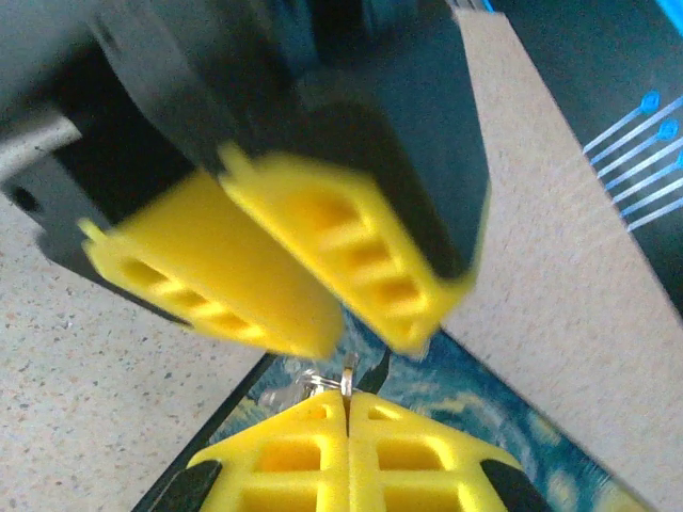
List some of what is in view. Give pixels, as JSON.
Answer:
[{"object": "key", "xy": [347, 377]}]

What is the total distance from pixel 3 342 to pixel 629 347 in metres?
0.509

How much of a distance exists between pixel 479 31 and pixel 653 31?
19.4 centimetres

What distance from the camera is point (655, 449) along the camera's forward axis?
14.54 inches

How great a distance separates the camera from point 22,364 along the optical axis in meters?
0.237

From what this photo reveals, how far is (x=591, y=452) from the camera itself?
0.345 meters

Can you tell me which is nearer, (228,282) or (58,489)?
(228,282)

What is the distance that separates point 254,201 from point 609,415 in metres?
0.425

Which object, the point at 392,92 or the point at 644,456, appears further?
the point at 644,456

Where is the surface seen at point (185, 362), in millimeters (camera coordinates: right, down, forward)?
(-101, 65, 267)

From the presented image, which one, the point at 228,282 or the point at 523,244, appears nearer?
the point at 228,282

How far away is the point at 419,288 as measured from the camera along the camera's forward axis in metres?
0.070

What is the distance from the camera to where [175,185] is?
3.20 inches

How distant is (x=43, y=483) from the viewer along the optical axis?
22.0 centimetres

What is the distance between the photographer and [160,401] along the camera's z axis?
0.253m

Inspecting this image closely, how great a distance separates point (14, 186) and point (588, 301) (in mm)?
461

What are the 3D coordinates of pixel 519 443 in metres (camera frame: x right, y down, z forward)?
(0.097, 0.101, 0.229)

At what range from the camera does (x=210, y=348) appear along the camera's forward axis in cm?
27.6
